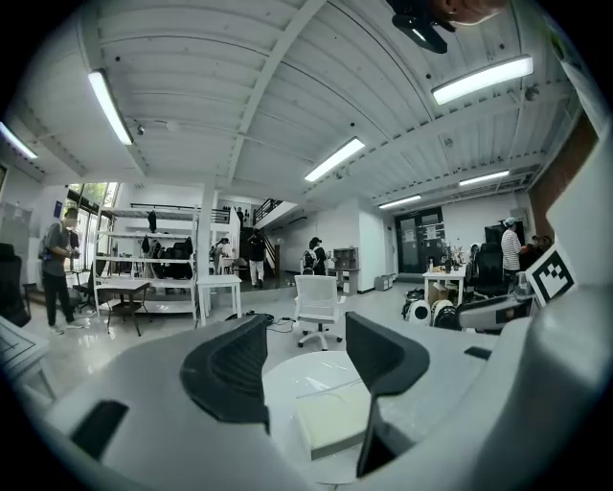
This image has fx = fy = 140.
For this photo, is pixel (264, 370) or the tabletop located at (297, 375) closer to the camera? The tabletop located at (297, 375).
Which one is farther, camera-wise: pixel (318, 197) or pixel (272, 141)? Pixel (318, 197).
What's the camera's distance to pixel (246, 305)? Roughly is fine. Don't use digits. Two hundred ninety-three centimetres.
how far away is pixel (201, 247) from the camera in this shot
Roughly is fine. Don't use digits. Two hundred fifty-nine centimetres.
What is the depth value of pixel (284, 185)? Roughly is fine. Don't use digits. Three hundred fifty-three centimetres.
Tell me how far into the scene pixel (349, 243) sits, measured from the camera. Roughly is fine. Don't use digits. Four hundred thirty-three centimetres.
